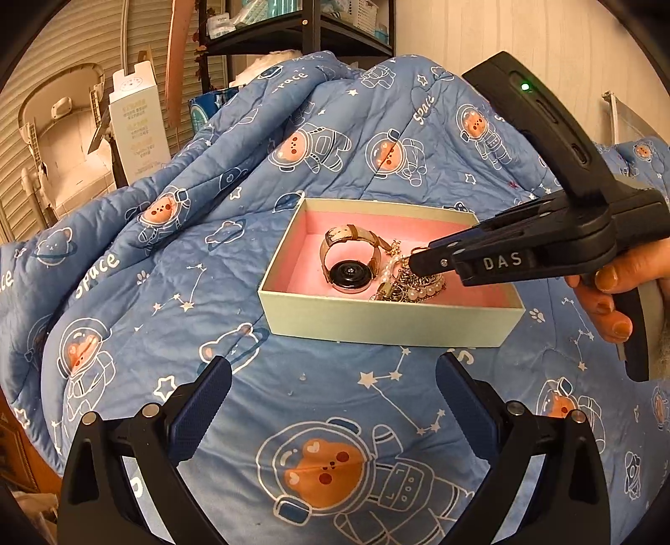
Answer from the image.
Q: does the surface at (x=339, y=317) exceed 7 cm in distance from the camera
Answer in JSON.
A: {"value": true}
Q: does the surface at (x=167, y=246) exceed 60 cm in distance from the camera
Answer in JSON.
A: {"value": false}
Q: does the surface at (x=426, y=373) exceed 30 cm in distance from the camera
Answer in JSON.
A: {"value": false}
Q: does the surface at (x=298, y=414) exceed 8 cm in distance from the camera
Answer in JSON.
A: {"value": true}
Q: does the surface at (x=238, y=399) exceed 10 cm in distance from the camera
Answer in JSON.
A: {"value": true}
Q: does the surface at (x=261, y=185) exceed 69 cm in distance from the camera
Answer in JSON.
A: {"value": false}
